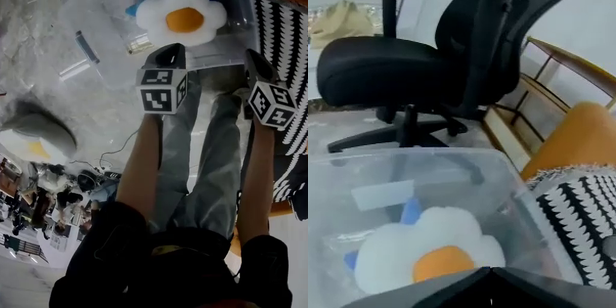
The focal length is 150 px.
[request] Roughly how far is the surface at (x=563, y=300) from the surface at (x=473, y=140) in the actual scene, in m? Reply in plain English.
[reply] The 3D distance between the surface at (x=563, y=300) and the surface at (x=473, y=140) comes to 1.04 m.
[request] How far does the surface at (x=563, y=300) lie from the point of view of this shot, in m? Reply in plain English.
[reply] The image puts the surface at (x=563, y=300) at a depth of 0.04 m.
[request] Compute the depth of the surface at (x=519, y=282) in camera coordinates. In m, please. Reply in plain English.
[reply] In this image, the depth of the surface at (x=519, y=282) is roughly 0.06 m.
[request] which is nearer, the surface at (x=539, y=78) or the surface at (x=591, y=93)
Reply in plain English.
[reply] Of the surface at (x=539, y=78) and the surface at (x=591, y=93), the camera is closer to the surface at (x=591, y=93).
